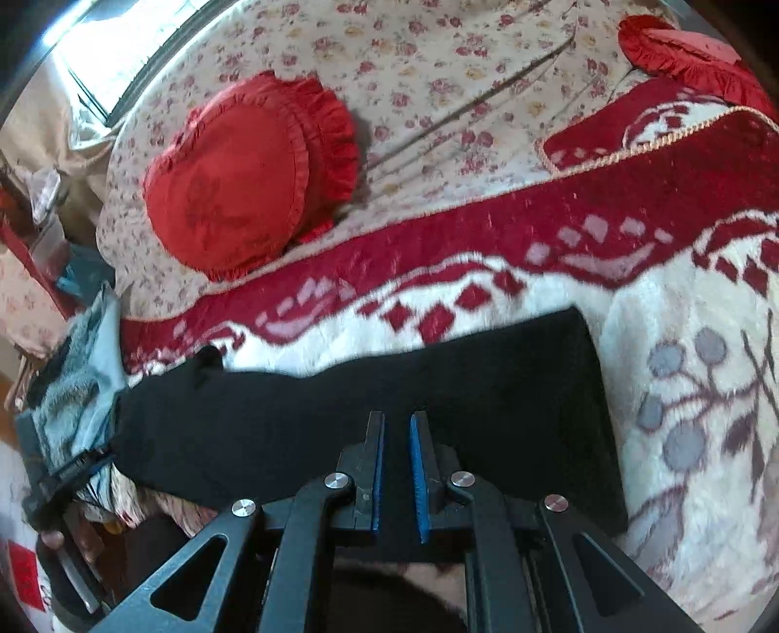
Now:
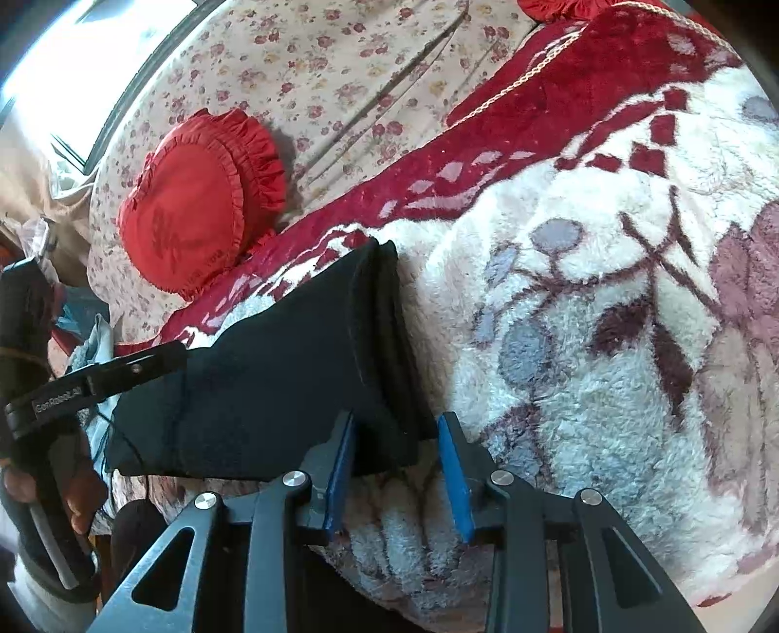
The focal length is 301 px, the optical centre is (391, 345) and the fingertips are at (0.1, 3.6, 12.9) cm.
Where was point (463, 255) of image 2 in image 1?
[630, 337]
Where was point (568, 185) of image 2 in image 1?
[708, 290]
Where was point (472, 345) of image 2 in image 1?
[639, 429]
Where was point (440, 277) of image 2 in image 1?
[613, 354]
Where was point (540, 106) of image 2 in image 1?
[670, 183]
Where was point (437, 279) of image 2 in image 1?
[611, 356]
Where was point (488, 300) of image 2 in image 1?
[652, 389]
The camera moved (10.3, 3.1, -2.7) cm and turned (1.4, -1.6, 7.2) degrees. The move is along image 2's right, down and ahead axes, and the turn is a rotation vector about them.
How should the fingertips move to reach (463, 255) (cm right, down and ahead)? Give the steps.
In image 1: (630, 337)
Lens distortion: too large to triangulate
Estimated depth ≈ 15.6 cm
Right of the camera ≈ 3.9 cm
Down from the camera ≈ -4.9 cm
Offset = (right, down, depth) - fingertips = (3.9, -4.9, 15.6) - (0.1, 3.6, 12.9) = (3.8, -8.5, 2.7) cm
If I closed now, would that point be between the fingertips? no
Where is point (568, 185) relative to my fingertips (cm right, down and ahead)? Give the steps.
In image 1: (708, 290)
Lens distortion: too large to triangulate
Estimated depth ≈ 13.0 cm
Right of the camera ≈ 9.9 cm
Down from the camera ≈ -9.0 cm
Offset = (right, down, depth) - fingertips = (9.9, -9.0, 13.0) - (0.1, 3.6, 12.9) = (9.8, -12.6, 0.1) cm
If I closed now, would that point be between the fingertips? no
